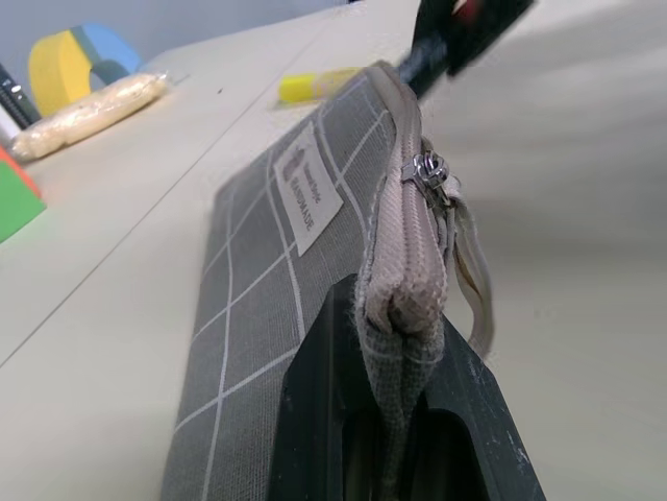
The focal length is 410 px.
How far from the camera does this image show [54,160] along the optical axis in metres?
0.473

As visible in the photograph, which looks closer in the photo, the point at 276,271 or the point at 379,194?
the point at 379,194

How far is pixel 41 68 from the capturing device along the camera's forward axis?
54.6 centimetres

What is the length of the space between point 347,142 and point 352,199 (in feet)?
0.087

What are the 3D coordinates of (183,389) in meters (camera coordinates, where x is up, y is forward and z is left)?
(-0.055, 0.165, 0.060)

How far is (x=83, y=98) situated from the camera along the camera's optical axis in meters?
0.501

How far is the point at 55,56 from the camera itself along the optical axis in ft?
1.817

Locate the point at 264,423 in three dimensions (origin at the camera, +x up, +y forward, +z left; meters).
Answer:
(-0.048, 0.116, 0.019)

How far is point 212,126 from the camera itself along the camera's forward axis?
0.399 meters

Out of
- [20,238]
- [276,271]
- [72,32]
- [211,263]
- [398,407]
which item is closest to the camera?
[398,407]

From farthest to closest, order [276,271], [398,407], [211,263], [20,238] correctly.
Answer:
[20,238] > [211,263] > [276,271] > [398,407]

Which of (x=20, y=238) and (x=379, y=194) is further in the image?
(x=20, y=238)

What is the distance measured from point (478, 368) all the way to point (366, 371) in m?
0.019

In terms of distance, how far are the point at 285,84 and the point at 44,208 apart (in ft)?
0.801

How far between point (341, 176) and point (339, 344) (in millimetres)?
82

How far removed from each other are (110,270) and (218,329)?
124mm

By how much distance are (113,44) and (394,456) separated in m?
0.750

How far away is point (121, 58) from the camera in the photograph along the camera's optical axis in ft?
2.087

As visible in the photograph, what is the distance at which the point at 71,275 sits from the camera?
26.6 cm

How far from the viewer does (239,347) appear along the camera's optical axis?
0.149m

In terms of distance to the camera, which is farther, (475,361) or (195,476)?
(195,476)

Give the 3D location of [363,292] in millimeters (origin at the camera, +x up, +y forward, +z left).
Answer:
(-6, 63, -5)

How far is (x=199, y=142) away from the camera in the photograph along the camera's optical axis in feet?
1.237
